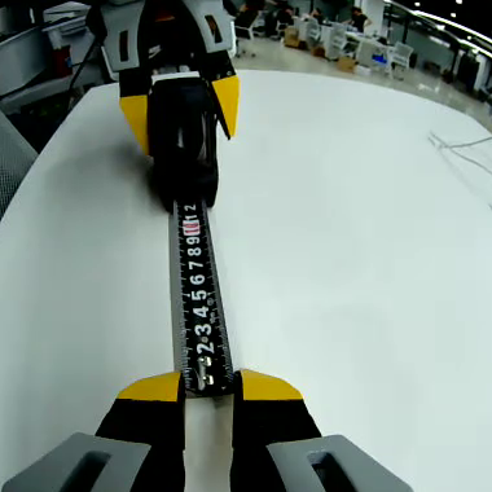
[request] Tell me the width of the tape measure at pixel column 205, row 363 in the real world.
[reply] Approx. 0.021 meters
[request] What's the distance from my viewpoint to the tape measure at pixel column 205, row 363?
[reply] Approx. 0.118 meters
